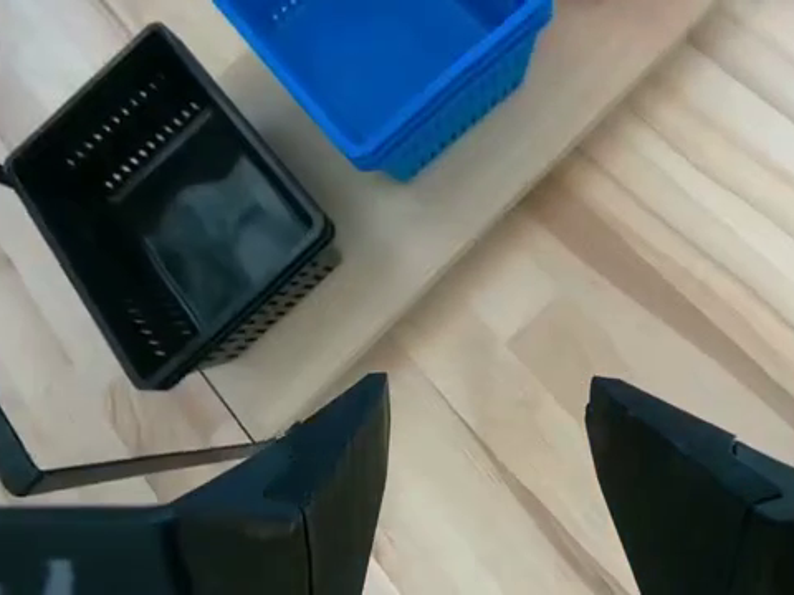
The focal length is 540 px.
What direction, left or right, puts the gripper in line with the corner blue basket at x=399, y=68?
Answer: That's left.
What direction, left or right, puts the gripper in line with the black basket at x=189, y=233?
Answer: That's left.
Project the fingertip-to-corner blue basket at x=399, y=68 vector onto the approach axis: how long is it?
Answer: Approx. 24.5 centimetres.
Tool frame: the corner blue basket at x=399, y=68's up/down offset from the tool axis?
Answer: 7.5 centimetres up.
